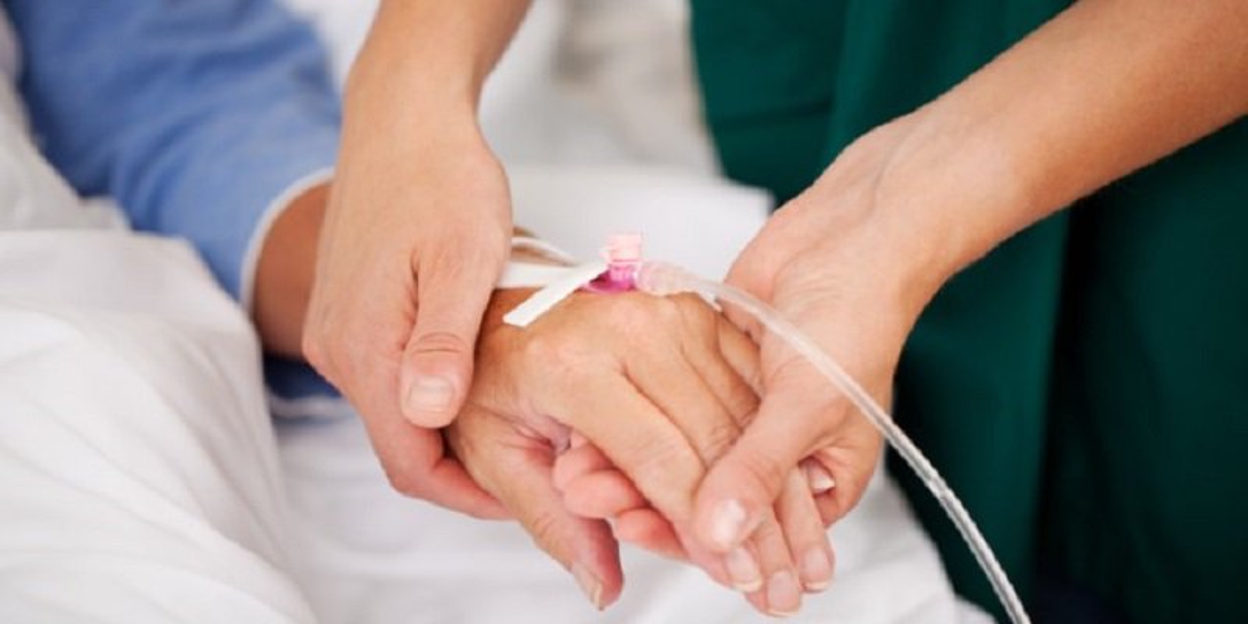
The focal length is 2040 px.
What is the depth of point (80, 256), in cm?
66.1
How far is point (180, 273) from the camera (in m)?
0.698
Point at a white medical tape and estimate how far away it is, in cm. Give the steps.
Location: (551, 290)
Opposite edges: (503, 317), (606, 262)
Span in pixels = √((606 - 503)² + (317 - 262)²) = 117 px
Physical span ≈ 3.4 cm
Distance = focal length × physical span / span in pixels = 2040 × 3.4 / 117 = 59.3 cm
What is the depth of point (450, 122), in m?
0.654
